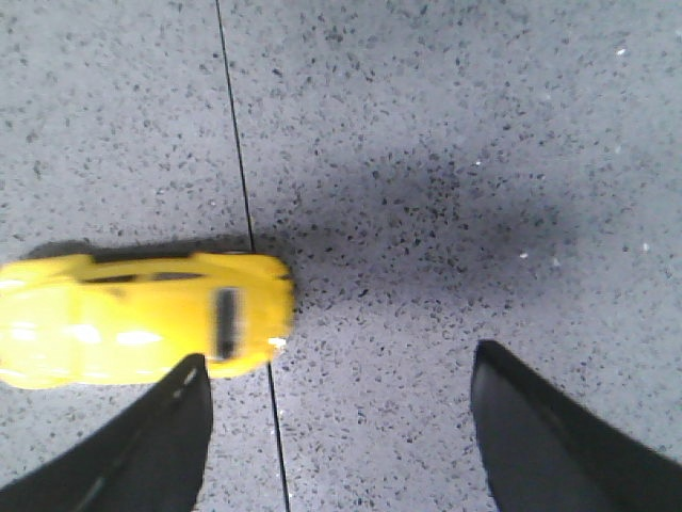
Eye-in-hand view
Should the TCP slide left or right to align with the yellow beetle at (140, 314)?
left
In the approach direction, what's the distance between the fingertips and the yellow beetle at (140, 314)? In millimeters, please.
69mm
